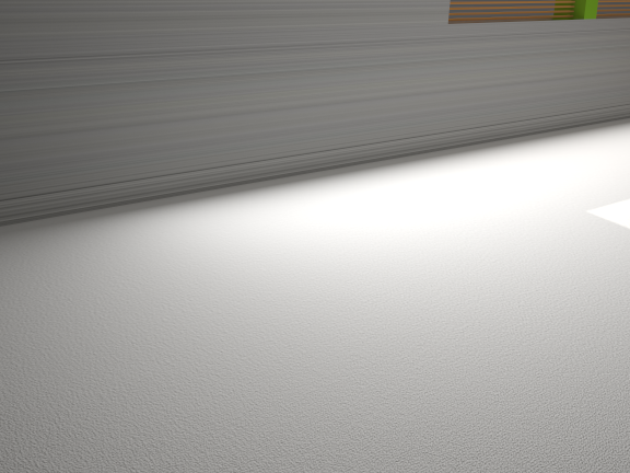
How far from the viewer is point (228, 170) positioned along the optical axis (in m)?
4.11

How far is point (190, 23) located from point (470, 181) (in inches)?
60.1

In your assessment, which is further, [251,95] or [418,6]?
[418,6]

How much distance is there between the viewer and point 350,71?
14.6 feet

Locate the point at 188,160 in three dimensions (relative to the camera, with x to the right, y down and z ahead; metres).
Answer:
(-0.52, -0.31, 3.96)

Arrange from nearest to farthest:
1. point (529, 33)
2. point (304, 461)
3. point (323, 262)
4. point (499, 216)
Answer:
point (304, 461), point (323, 262), point (499, 216), point (529, 33)

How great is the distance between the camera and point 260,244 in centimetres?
344

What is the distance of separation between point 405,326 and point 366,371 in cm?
33

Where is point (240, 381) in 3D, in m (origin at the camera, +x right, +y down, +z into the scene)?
(-0.19, 0.36, 2.44)

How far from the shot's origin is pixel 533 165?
4860mm

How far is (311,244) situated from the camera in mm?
3477

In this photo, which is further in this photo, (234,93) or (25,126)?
(234,93)

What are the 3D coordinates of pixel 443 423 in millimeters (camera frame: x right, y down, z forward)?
(301, 434, 2295)

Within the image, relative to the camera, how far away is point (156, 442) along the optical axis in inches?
84.3

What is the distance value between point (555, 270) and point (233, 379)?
4.60ft

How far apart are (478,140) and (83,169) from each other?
7.96 ft

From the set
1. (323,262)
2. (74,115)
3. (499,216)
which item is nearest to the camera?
(323,262)

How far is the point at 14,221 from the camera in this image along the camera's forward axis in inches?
138

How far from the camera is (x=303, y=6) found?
415 cm

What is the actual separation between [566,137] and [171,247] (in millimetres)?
3051

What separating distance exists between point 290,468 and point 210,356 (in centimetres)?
56

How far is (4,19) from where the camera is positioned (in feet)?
10.7
